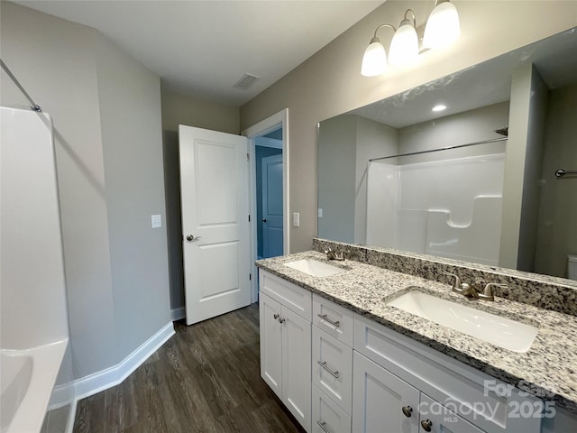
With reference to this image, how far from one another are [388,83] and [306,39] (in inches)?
28.2

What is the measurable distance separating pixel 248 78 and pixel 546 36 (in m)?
1.95

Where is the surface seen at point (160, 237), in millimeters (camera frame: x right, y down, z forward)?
(-1167, 192, 2102)

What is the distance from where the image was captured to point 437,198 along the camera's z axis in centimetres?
123

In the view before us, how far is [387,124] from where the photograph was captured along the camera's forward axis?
1424mm

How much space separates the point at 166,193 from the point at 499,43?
8.61 feet

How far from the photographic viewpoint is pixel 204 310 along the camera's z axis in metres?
2.47

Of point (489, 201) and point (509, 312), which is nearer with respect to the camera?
point (509, 312)

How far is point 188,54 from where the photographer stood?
180 cm

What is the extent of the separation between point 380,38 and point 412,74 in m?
0.34

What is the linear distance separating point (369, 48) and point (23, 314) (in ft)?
8.27

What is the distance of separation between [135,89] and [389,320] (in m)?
2.32

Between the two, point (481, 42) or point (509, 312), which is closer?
point (509, 312)

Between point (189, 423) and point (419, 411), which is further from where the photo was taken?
point (189, 423)

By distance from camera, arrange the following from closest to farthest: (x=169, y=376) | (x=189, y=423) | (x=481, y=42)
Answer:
1. (x=481, y=42)
2. (x=189, y=423)
3. (x=169, y=376)

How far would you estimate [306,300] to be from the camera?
1.18 meters

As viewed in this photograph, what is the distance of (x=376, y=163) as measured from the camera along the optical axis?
150 cm

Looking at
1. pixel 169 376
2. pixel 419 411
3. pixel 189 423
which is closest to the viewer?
pixel 419 411

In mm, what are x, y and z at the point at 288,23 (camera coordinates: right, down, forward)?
(3, -1246, 1498)

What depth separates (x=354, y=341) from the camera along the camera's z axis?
3.10ft

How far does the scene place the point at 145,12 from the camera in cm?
138

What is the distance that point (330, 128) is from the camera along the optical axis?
175 centimetres

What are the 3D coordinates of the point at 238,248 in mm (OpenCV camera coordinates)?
(-588, 376, 2721)
